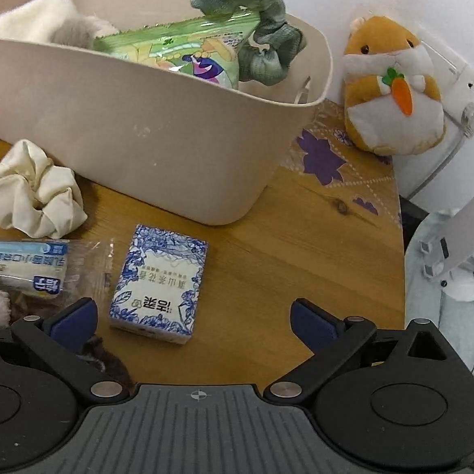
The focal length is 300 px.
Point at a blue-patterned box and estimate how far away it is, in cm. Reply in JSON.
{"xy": [160, 283], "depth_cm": 16.6}
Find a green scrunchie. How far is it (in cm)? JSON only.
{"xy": [257, 22], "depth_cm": 16.1}
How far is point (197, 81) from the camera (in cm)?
11.5
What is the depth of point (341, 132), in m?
0.34
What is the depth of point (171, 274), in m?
0.17
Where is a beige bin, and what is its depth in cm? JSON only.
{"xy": [135, 140], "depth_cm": 15.9}
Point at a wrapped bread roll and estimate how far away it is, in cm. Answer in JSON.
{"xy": [9, 267], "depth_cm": 14.9}
